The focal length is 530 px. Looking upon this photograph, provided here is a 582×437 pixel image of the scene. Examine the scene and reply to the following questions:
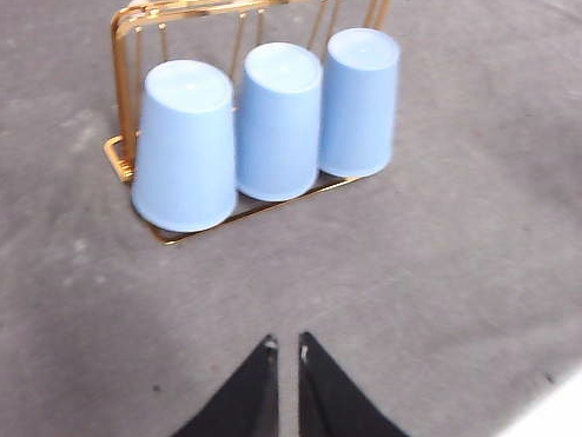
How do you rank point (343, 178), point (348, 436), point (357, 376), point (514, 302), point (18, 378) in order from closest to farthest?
point (348, 436)
point (18, 378)
point (357, 376)
point (514, 302)
point (343, 178)

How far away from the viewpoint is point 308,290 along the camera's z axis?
17.99 inches

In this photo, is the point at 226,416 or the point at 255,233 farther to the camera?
the point at 255,233

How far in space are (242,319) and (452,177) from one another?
0.952 feet

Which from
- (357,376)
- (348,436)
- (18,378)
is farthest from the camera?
(357,376)

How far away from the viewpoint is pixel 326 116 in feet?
1.498

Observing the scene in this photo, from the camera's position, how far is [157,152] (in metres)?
0.370

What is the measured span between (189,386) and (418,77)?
18.67 inches

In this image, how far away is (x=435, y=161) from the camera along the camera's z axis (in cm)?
58.7

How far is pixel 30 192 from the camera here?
1.501 ft

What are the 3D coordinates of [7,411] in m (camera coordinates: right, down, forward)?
(-0.188, 0.129, 0.356)

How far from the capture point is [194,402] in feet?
1.261

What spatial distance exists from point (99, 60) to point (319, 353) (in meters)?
0.544

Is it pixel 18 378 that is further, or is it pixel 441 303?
pixel 441 303

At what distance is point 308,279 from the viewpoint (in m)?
0.463

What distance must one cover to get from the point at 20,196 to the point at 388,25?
51.3 centimetres

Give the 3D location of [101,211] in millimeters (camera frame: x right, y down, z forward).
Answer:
(-163, -6, 461)

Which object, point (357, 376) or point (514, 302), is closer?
point (357, 376)

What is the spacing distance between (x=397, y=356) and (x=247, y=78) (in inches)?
9.84

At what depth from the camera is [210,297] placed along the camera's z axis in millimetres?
434

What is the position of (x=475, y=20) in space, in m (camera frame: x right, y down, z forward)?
(0.266, -0.286, 0.780)

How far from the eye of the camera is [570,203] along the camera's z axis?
0.592 m

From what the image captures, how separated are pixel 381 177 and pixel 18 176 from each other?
13.48 inches
